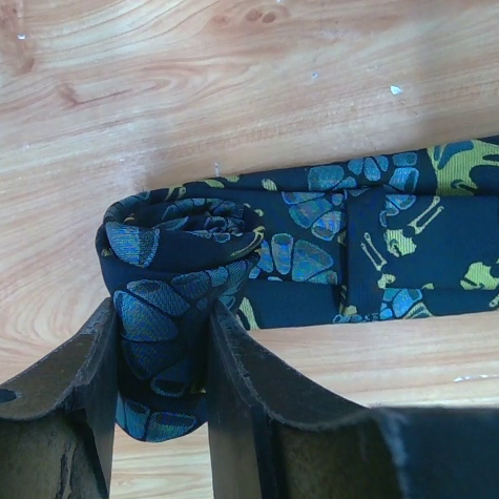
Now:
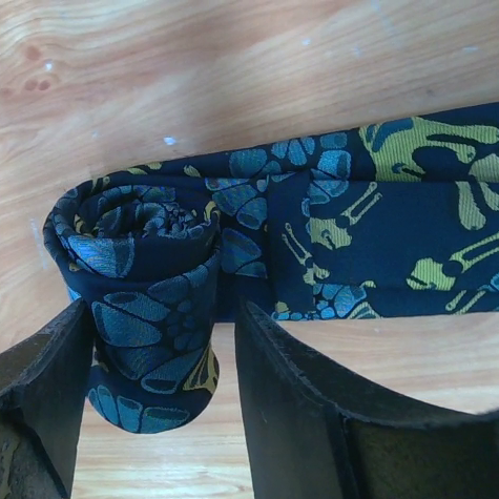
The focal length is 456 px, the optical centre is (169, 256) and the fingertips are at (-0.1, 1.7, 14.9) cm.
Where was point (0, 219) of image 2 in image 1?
[177, 161]
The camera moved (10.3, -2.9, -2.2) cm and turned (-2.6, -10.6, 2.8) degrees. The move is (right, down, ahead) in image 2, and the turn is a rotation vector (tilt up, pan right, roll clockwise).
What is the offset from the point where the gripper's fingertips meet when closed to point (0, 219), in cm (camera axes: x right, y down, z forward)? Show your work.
Same point in image 1: (177, 161)
Lens distortion: small
With the camera's turn undone = (177, 161) rotated by (2.6, 10.6, -2.8) degrees = (258, 135)
Shift in x = 258 - 0 = 258 px
Pixels from centre = 258 - 169 = 89 px
Depth = (focal length · move right - pixels from centre · move ahead) / shift = (456 · 10.3 - 89 · (-2.2)) / 258 = (4696.8 - (-195.8)) / 258 = 4892.6 / 258 = 19.0 cm
Right of the camera = (x - centre x) · depth / focal length = (0 - 169) · 19.0 / 456 = -7.0 cm
Down from the camera = (y - centre y) · depth / focal length = (219 - 256) · 19.0 / 456 = -1.5 cm
From the fingertips = (right, down, depth) - fingertips = (-7.0, -1.5, 19.0) - (-0.1, 1.7, 14.9) = (-6.9, -3.2, 4.1) cm
Would the fingertips close on that exact spot? no
